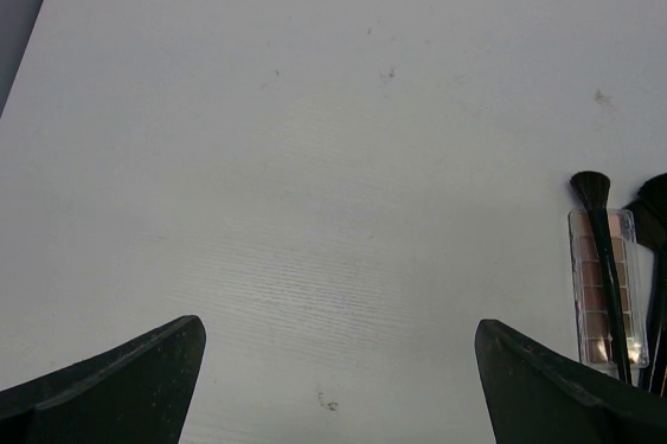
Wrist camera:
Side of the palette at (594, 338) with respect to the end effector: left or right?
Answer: Right
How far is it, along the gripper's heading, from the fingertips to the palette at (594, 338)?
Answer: Approximately 10.4 cm
